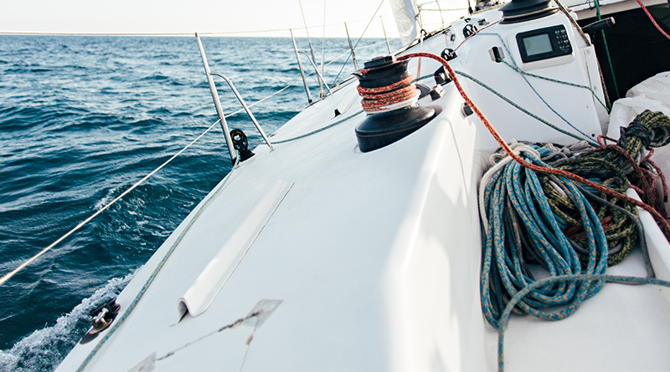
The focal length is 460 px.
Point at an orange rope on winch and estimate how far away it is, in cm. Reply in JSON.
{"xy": [387, 94], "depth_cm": 106.7}
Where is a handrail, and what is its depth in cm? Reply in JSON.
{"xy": [217, 101], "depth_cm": 156.7}
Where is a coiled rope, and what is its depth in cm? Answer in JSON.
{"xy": [532, 240], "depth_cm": 106.6}
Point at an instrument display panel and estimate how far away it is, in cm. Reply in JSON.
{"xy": [543, 43], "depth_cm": 163.7}
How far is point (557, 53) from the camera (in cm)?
161.6
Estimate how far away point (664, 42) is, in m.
2.403
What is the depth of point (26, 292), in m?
1.971
